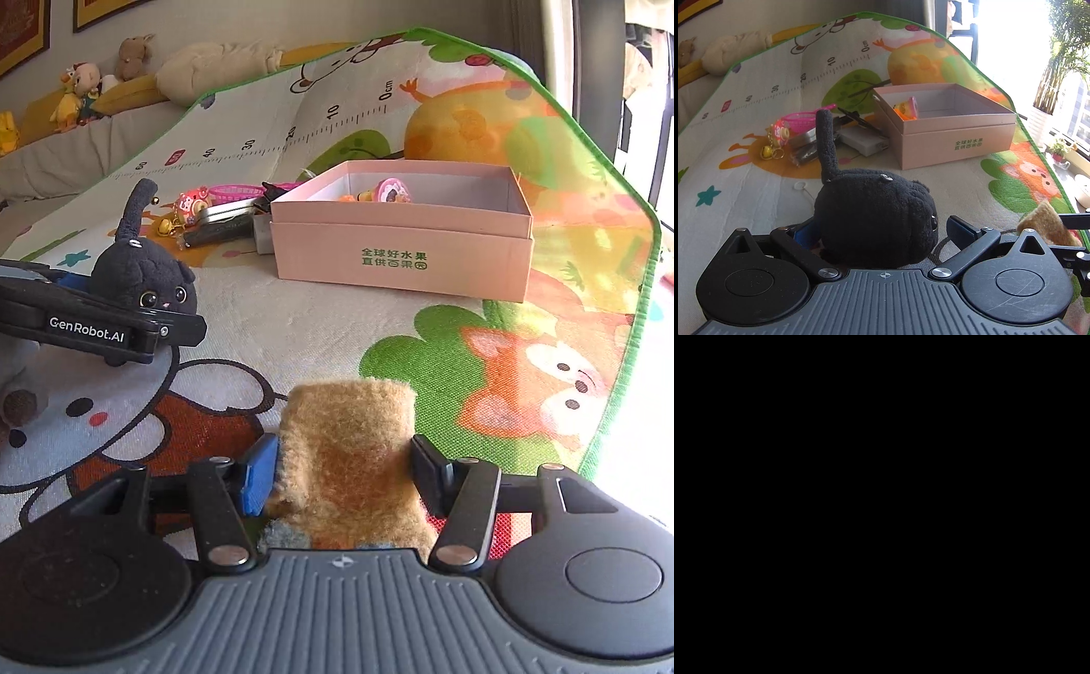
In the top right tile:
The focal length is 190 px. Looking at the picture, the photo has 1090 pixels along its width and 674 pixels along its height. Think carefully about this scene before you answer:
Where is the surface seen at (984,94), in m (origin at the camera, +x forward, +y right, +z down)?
(0.445, 0.275, -0.207)

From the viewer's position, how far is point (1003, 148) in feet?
0.894

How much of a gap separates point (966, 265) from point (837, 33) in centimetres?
66.4

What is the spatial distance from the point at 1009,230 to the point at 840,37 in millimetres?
632

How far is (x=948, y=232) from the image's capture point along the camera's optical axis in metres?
0.128

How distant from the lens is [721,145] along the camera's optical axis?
11.72 inches

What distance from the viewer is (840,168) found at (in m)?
0.254

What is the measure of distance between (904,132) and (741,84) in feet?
2.196

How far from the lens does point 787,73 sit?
0.510 metres

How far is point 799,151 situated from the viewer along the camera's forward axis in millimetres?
256

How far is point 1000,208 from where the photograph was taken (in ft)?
0.634

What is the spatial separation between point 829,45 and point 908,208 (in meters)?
0.584

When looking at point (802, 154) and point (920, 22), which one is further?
point (920, 22)

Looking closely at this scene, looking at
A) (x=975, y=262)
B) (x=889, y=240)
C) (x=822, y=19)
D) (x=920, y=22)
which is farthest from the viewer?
(x=822, y=19)

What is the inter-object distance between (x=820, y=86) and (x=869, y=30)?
0.235 meters

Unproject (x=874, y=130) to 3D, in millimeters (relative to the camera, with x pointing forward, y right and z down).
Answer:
(300, -15, -61)

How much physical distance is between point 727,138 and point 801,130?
20.5 centimetres

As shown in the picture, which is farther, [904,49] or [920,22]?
[920,22]

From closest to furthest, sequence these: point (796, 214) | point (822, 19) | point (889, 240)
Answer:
point (889, 240) < point (796, 214) < point (822, 19)

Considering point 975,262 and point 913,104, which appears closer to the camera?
point 975,262

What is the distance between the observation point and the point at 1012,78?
6.198 feet

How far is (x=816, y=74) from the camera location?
47.9cm

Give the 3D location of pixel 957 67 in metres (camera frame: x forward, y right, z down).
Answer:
(0.442, 0.201, -0.278)
